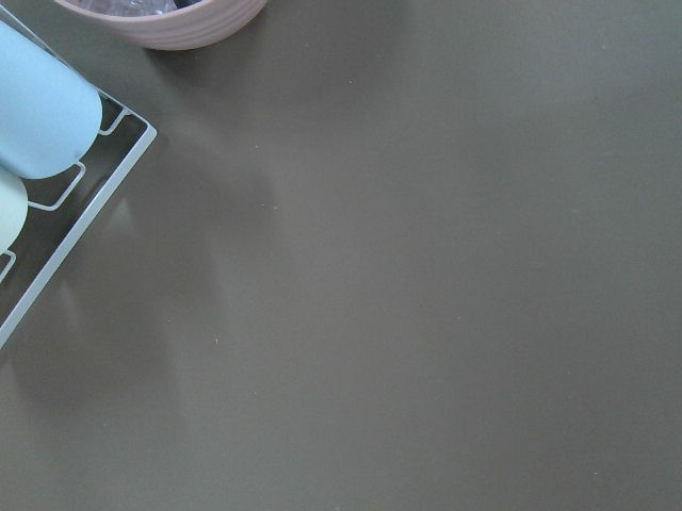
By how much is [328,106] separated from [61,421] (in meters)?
0.316

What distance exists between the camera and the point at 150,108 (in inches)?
15.88

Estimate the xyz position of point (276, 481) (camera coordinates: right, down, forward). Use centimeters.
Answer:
(-4.7, 16.1, 35.7)

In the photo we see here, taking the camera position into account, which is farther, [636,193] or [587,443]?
[636,193]

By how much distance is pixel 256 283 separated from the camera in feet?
1.242

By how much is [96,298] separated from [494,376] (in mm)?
307

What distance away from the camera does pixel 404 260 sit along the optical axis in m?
0.375

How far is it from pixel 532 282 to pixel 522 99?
0.473 ft

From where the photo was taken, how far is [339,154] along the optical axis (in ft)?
1.278

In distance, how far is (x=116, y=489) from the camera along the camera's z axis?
0.362m

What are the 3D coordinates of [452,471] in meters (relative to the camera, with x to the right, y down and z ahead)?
(0.079, 0.151, 0.352)

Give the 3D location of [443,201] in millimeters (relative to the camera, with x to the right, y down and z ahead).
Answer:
(78, -44, 380)

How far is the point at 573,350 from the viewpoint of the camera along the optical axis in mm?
360

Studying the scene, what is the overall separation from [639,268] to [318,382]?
0.827ft

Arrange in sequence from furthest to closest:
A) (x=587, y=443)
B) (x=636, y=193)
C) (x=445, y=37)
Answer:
(x=445, y=37) > (x=636, y=193) > (x=587, y=443)

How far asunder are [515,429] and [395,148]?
0.743ft

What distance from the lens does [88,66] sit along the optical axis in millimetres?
411

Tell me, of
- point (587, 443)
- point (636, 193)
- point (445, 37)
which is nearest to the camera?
point (587, 443)

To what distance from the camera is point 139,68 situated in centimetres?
40.8

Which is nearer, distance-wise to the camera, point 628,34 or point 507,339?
point 507,339

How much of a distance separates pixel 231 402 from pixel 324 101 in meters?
0.244

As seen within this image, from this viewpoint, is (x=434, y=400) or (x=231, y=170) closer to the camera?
(x=434, y=400)

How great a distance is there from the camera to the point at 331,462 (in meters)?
0.357
